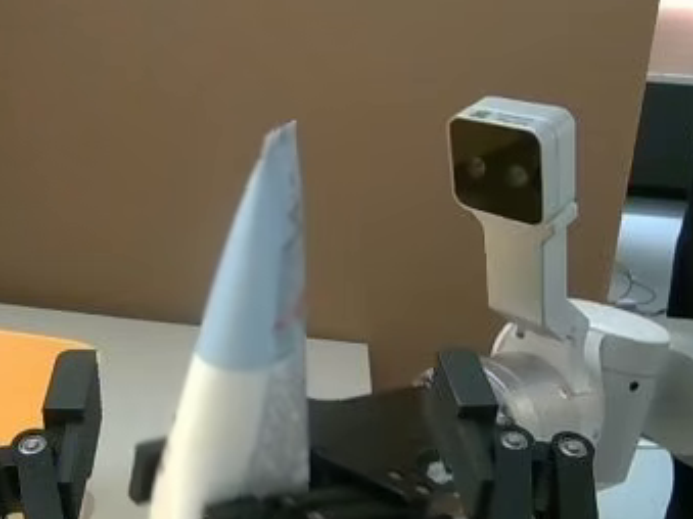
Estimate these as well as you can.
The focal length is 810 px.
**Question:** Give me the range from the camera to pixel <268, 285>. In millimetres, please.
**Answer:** 218 millimetres

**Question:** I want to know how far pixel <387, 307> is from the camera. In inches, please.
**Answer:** 34.1 inches

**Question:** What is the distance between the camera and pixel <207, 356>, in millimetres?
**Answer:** 226 millimetres

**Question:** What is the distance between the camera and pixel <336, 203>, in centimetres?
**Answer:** 83.7 centimetres

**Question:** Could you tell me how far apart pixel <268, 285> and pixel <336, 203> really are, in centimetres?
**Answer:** 62.3 centimetres

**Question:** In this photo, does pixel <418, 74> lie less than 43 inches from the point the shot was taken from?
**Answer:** yes

